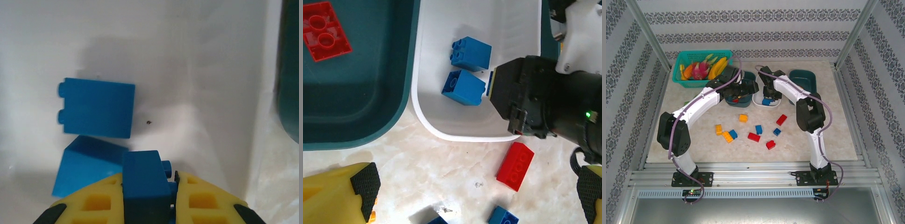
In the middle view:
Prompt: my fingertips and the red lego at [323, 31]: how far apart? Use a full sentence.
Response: From the end effector fingertips to the red lego at [323, 31] it is 19.3 cm.

